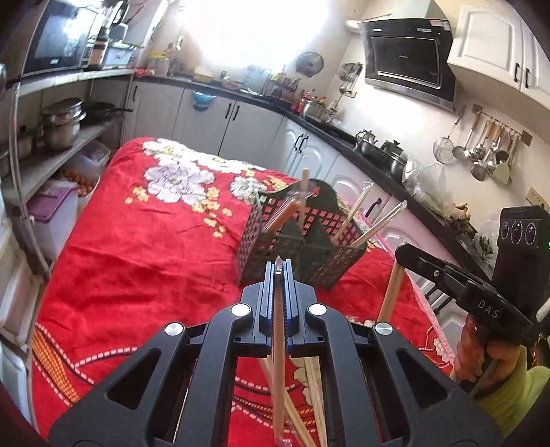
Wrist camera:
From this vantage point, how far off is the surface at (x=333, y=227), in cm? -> About 36.2 cm.
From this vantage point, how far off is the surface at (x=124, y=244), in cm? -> About 25.3 cm.
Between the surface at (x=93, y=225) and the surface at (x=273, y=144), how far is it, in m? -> About 1.616 m.
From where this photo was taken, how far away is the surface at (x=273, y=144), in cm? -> About 170.9 cm.
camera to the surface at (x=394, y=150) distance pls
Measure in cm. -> About 113.6 cm.
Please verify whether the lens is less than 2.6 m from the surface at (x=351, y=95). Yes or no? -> Yes.
